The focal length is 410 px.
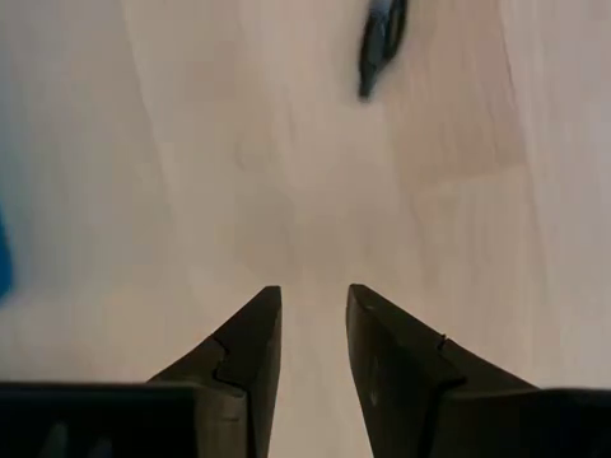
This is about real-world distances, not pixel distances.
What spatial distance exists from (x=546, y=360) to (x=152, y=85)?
0.195 meters

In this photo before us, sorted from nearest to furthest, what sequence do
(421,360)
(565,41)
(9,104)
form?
1. (421,360)
2. (565,41)
3. (9,104)

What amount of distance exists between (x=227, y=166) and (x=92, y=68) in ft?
0.239

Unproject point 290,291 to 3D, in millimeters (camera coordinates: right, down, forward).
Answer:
(-6, 27, 174)

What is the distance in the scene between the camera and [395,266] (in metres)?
0.168

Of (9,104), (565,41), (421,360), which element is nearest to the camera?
(421,360)

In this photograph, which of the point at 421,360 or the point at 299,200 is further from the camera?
the point at 299,200

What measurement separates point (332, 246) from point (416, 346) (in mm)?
99

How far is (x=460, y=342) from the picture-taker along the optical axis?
0.557 ft

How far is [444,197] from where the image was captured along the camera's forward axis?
0.163 meters

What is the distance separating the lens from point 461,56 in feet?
0.513

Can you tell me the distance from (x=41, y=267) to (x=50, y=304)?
0.059ft

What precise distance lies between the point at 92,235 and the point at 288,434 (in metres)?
0.125

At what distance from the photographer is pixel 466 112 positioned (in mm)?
159

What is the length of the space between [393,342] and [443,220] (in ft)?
0.317

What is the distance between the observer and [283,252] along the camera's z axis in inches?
6.79

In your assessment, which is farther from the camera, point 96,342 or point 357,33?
point 96,342

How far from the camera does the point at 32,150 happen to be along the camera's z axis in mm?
178

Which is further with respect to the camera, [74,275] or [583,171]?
[74,275]

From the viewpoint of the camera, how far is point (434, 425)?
2.49 inches

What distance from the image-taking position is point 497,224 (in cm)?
16.3

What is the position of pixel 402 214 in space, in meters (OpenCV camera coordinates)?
(0.038, -0.006, 0.166)

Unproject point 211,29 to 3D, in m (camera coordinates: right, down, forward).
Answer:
(-0.038, -0.080, 0.164)
